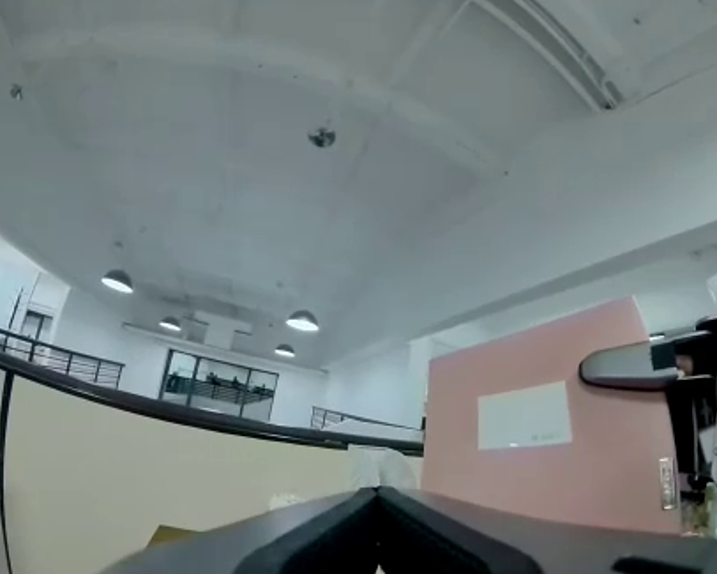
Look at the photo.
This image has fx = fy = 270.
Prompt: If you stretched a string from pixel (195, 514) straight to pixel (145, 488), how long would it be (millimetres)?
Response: 133

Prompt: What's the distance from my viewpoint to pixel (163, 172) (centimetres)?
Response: 312.4

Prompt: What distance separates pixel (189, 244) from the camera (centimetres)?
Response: 432.6

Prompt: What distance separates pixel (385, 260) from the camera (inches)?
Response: 167.0

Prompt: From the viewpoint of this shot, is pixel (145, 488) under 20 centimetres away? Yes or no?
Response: no

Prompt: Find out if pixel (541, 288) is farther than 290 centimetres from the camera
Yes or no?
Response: no

